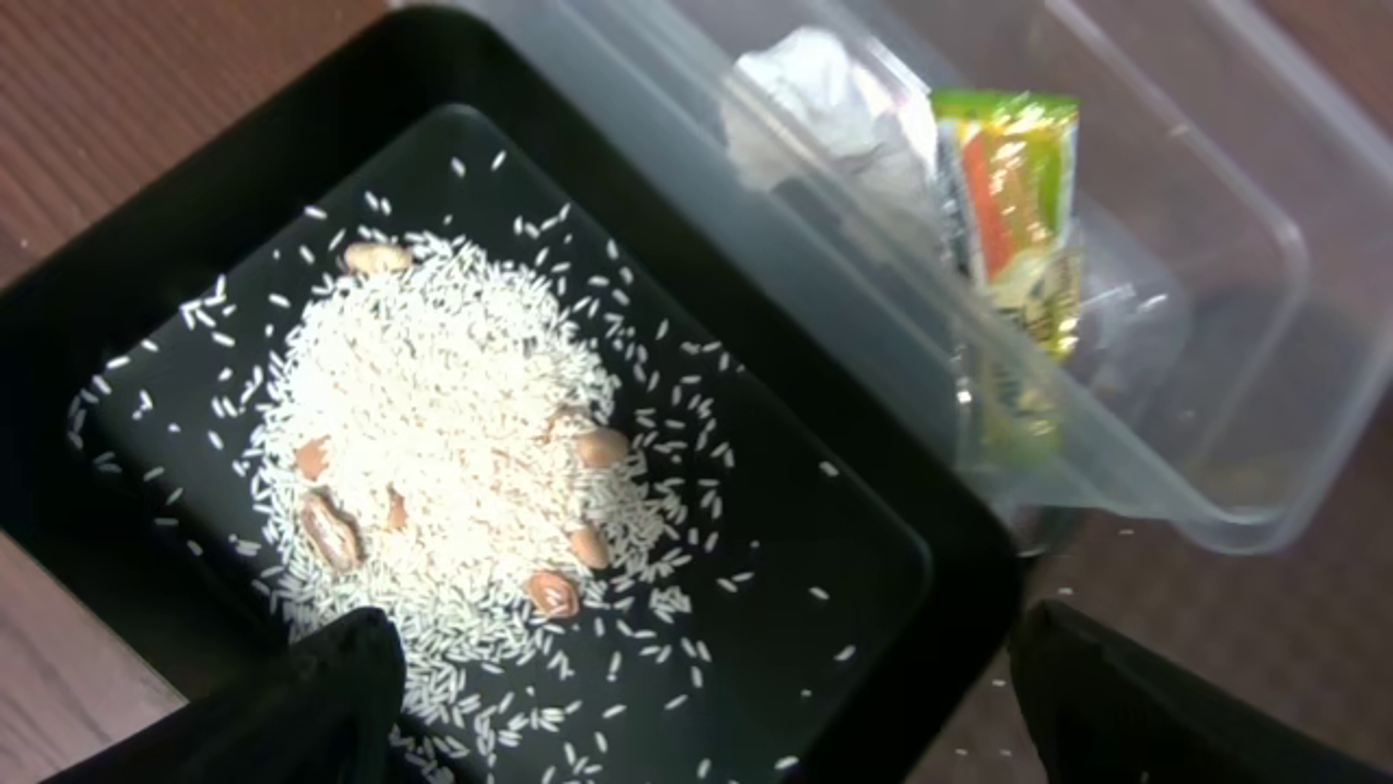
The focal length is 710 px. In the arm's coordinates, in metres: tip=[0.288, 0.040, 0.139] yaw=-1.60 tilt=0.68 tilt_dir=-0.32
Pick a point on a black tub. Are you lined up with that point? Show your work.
Black tub: pixel (427, 62)
Spot straight below the gripper: (600, 575)
Error right in the image ≈ -0.065 m
Error up in the image ≈ 0.166 m
Image right, in the arm's axes = (cos(yaw), sin(yaw)) = (cos(-1.60), sin(-1.60)) = (-0.029, -1.000)
Image up, in the arm's axes = (-sin(yaw), cos(yaw)) = (1.000, -0.029)
Move = error right × image right + error up × image up = -0.065 × (-0.029, -1.000) + 0.166 × (1.000, -0.029) = (0.168, 0.060) m
Goal = tip + move = (0.288, 0.040) + (0.168, 0.060) = (0.456, 0.100) m
Length of the move = √(0.168² + 0.060²) = 0.178 m
Lined up (within 0.02 m)? 0.178 ≥ 0.02, so no
